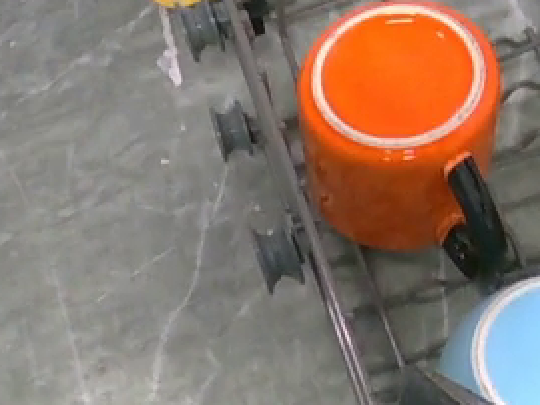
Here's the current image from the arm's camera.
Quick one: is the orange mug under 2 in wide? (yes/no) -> No.
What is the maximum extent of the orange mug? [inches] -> 4.5
